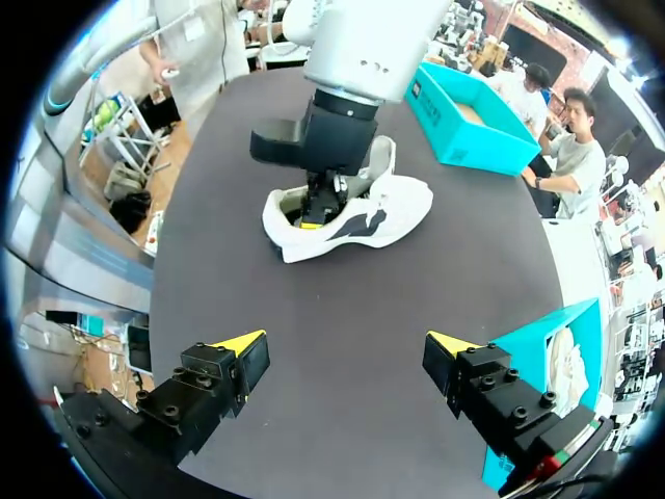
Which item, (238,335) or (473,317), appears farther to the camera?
(473,317)

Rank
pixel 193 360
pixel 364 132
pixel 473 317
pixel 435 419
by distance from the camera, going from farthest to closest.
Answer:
pixel 473 317 → pixel 435 419 → pixel 364 132 → pixel 193 360

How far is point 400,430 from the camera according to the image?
10.47 inches

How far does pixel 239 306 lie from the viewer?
12.50 inches

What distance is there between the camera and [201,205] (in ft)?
1.228

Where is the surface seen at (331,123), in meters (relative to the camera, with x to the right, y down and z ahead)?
(-0.013, -0.113, 0.162)

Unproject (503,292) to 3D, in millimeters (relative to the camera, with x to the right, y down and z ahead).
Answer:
(321, 76, 362)

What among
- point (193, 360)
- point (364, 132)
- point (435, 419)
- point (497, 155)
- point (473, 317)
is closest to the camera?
point (193, 360)

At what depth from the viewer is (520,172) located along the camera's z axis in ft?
1.525

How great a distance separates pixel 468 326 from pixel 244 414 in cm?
41.0

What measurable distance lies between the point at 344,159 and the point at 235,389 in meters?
0.197

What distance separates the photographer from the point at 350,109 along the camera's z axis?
6.15 inches

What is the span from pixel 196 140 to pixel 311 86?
15.58 inches

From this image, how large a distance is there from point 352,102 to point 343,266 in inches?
9.91

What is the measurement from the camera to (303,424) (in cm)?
26.2

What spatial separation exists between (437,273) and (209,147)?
23.98 inches

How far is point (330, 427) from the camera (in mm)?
263

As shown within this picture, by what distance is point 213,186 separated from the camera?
1.284ft

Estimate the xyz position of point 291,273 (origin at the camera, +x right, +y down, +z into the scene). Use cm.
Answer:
(-8.9, 2.9, 34.4)

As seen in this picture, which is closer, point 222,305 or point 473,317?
point 222,305

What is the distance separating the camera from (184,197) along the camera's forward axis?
1.240 feet

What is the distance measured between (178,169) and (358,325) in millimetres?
1908

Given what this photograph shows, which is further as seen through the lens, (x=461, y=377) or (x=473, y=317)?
(x=473, y=317)
